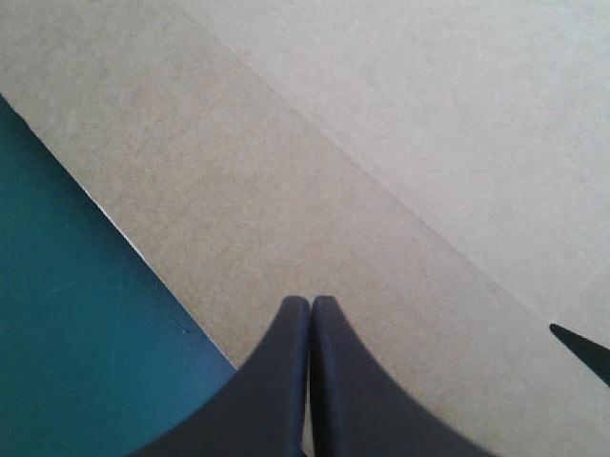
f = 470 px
How far off is point (165,437) from whoever took this picture?
a. 5.1 inches
b. 1.2 inches
c. 2.5 inches
-> c
From where this photo was taken, how far away is point (319,374)?
a. 7.6 inches
b. 1.6 inches
c. 16.5 inches
d. 3.5 inches
-> d
Estimate the distance from the camera to point (84,305).
a. 9.2 inches
b. 4.3 inches
-> a
What's the difference between how far point (22,276) is and how far point (245,364) is from the camera?
a. 6.1 inches
b. 10.9 inches
-> a
